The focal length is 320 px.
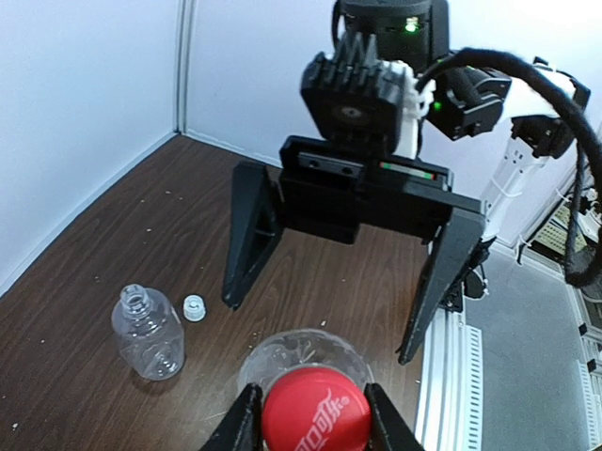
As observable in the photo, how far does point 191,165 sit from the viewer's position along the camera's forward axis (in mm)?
696

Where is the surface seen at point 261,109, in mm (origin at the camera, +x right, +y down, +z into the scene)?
(-118, -313, 741)

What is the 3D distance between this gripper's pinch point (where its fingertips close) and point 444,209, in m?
0.11

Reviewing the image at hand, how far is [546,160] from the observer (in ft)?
1.24

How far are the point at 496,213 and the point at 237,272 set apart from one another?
1.533ft

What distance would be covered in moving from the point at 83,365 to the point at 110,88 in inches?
20.37

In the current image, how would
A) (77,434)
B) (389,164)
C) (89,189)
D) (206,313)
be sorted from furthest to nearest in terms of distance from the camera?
(89,189) > (206,313) > (77,434) > (389,164)

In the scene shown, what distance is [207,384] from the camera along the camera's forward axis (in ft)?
1.26

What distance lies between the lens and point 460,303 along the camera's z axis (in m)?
0.58

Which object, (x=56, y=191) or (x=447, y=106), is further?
(x=56, y=191)

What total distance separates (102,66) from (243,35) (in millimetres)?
328

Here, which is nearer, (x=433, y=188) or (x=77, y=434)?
(x=433, y=188)

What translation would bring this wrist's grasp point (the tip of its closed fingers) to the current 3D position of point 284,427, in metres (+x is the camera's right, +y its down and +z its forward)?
(-0.007, -0.004, -0.023)

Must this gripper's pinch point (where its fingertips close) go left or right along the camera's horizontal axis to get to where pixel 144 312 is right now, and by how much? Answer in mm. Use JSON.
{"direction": "left", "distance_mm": 167}

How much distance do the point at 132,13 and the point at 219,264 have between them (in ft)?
1.76

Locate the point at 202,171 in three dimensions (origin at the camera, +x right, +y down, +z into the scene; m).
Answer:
(-0.245, -0.147, 0.690)

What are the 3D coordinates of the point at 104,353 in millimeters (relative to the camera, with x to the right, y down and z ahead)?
(-293, 170, 367)

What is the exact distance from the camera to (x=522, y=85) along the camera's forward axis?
23.9 centimetres

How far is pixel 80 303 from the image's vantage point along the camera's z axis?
15.93 inches

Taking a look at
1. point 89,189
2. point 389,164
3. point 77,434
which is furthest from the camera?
point 89,189

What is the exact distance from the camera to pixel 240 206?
16.6 cm

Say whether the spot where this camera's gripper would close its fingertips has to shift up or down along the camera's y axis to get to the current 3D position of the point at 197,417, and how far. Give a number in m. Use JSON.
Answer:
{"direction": "down", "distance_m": 0.185}

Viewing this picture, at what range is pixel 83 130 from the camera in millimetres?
482

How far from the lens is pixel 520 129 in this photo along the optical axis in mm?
378

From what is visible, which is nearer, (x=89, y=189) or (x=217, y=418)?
(x=217, y=418)

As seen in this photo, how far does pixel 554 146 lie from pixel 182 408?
62.3cm

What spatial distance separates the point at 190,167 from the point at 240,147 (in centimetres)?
18.0
